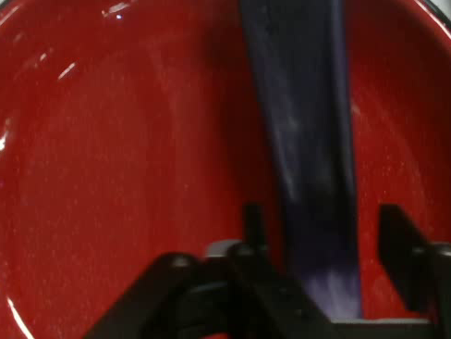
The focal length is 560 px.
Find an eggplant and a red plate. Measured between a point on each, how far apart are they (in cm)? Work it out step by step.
Eggplant: at (297, 94), depth: about 20.3 cm
Red plate: at (99, 150), depth: about 25.9 cm
Difference across the image: about 8.7 cm
Depth difference = 25.9 - 20.3 = 5.6 cm
Total distance = sqrt(difference across the image^2 + depth difference^2) = sqrt(8.7^2 + 5.6^2) = 10.3 cm
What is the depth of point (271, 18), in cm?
19.7
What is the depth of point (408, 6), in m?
0.218
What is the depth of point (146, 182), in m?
0.254
